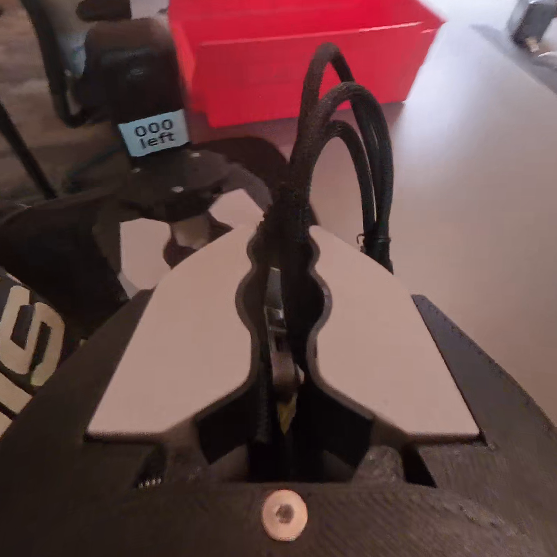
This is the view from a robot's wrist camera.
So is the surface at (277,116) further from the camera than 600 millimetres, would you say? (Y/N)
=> N
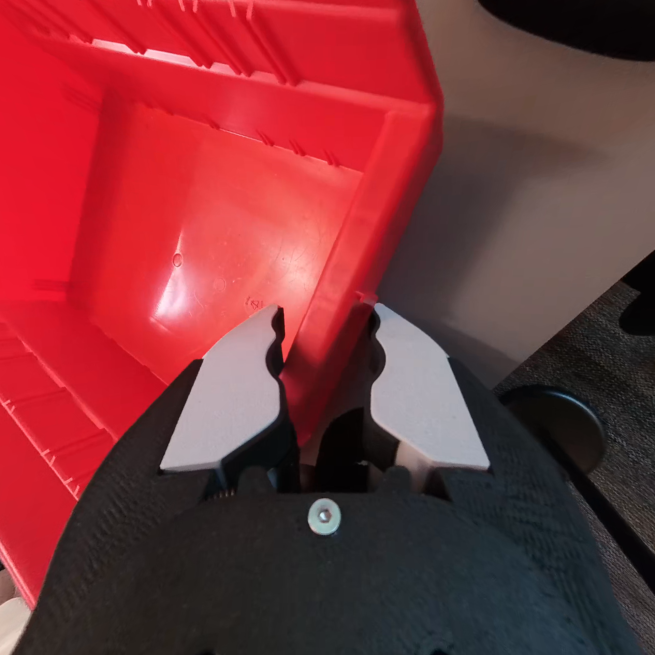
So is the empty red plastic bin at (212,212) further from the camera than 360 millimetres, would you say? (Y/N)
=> N
